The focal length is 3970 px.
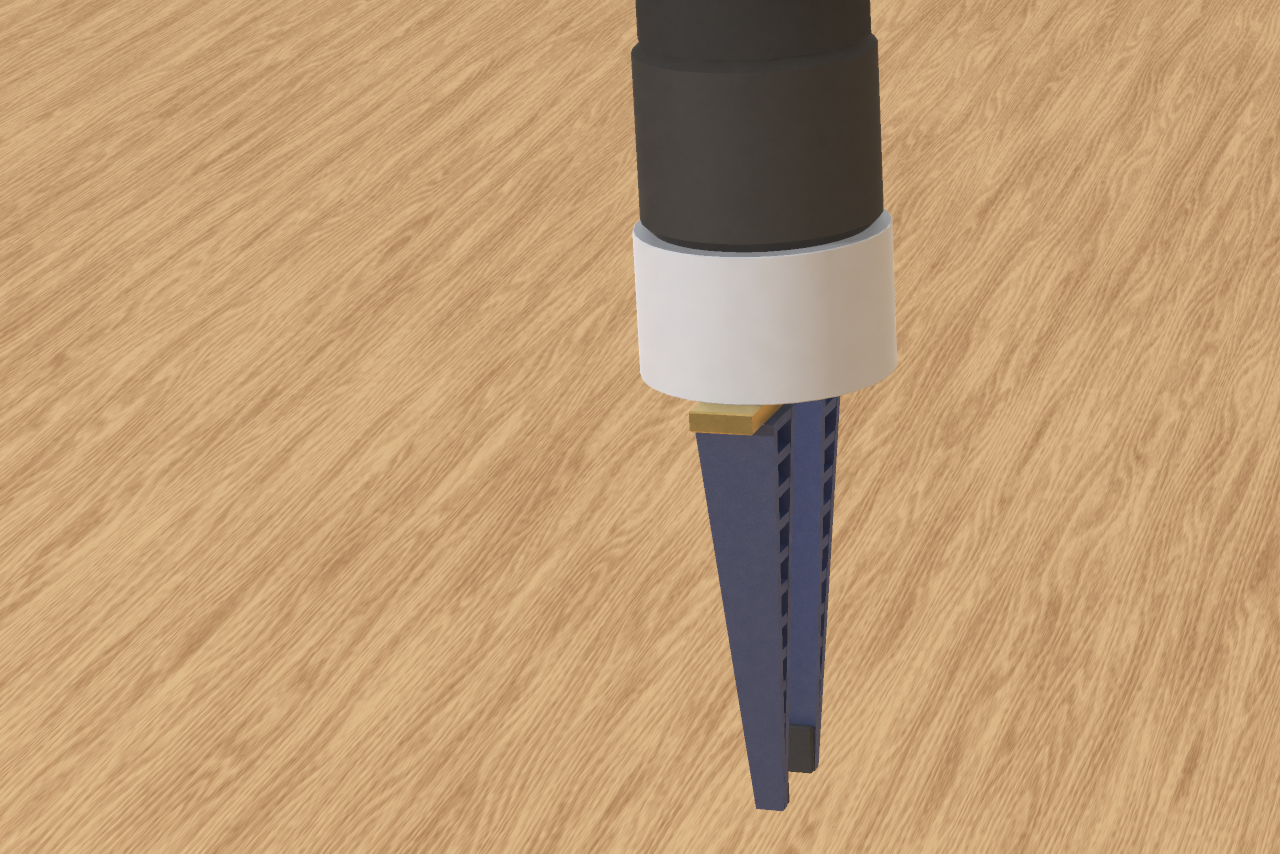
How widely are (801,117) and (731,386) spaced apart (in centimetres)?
7.6

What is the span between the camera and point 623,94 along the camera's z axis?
294.2cm

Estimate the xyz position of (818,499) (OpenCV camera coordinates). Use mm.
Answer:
(51, 21, 1123)

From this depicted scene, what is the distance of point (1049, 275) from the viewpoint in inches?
99.11

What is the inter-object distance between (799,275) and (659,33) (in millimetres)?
74

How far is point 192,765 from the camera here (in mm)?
1796

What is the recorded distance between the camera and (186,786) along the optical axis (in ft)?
5.823

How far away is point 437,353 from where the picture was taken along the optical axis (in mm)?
2361

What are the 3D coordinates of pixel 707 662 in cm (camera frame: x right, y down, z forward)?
(3.3, 11.4, 191.4)

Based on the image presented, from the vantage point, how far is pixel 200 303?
2.451 meters

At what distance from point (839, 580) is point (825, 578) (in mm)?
881

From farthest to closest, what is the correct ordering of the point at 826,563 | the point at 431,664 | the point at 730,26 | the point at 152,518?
1. the point at 152,518
2. the point at 431,664
3. the point at 826,563
4. the point at 730,26

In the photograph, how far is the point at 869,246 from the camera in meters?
1.069

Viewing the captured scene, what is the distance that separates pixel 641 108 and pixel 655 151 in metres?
0.013

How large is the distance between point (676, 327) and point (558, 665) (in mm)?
851

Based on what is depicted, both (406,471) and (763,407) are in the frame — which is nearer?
(763,407)

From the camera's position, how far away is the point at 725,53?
3.426 feet

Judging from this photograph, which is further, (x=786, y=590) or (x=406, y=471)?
(x=406, y=471)

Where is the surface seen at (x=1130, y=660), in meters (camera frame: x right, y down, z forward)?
(0.237, 0.113, 1.920)

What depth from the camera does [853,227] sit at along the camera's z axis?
106.6 centimetres

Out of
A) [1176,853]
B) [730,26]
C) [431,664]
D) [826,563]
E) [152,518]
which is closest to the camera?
[730,26]

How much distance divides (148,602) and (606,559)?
237mm
